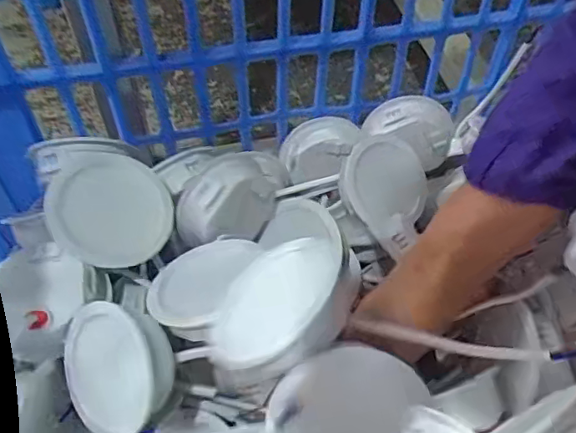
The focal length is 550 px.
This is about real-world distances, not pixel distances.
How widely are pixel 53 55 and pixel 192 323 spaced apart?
7.25 inches

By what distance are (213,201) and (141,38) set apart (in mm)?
115

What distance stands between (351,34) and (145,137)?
0.541ft

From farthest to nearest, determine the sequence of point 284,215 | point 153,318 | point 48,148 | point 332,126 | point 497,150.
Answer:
point 332,126, point 284,215, point 48,148, point 153,318, point 497,150

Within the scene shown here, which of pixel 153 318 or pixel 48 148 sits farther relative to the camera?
pixel 48 148

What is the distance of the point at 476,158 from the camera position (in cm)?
26.6

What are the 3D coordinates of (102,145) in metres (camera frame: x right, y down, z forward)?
(-0.118, -0.045, 0.352)

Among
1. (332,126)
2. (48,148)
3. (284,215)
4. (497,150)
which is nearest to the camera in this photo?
(497,150)

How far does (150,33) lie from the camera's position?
35.2 centimetres

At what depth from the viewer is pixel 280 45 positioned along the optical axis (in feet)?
1.234

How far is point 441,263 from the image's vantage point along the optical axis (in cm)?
27.2

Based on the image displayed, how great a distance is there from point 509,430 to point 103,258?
0.761ft

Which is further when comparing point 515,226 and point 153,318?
point 153,318

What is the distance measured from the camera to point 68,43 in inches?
15.06

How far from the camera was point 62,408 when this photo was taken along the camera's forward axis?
1.022ft

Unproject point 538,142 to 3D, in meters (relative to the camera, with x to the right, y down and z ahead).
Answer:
(0.106, -0.031, 0.235)

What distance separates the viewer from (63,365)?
12.47 inches

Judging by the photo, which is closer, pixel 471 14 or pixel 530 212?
pixel 530 212

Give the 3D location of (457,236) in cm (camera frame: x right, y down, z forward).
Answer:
(8.3, 1.0, 27.2)

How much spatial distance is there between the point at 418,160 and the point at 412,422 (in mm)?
252

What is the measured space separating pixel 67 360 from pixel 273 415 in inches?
5.52

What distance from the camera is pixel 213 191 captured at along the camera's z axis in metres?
0.346

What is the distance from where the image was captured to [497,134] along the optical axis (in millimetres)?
250
